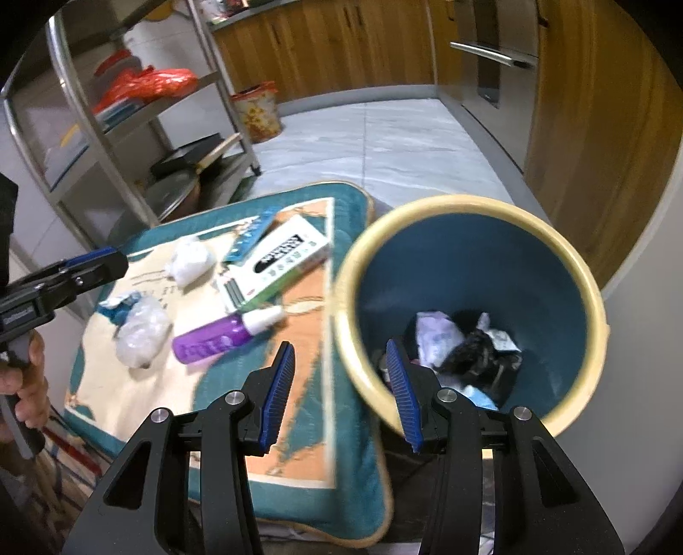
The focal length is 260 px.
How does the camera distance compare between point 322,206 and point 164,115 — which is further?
point 164,115

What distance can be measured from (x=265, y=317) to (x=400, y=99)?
156.4 cm

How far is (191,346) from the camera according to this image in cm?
22.1

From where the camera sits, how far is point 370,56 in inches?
41.21

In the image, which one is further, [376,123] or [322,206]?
[376,123]

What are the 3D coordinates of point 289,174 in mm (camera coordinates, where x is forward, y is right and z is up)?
(889, -191, 391)

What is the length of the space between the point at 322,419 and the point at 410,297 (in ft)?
0.711

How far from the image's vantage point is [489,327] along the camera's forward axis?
346 millimetres

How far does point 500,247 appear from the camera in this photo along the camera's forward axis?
26.7 centimetres

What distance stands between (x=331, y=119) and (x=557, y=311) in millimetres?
1354

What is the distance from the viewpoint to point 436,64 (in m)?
1.003

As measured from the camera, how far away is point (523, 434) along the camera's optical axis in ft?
0.177

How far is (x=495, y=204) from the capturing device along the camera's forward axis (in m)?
0.247

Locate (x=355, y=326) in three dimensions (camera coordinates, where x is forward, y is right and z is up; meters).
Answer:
(0.200, 0.010, -0.035)

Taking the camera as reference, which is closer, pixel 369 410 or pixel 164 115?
pixel 369 410

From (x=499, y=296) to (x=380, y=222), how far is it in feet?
0.651

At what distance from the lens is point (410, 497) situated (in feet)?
0.947

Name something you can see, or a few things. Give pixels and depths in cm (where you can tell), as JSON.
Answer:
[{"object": "crumpled paper", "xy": [440, 335], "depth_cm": 36.8}, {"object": "steel rack", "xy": [128, 115]}, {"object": "dark wad", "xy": [478, 354], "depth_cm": 27.8}, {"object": "clear plastic bag", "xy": [141, 331]}, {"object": "red bag", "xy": [150, 81]}, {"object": "white tissue wad", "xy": [190, 258], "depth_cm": 29.0}]
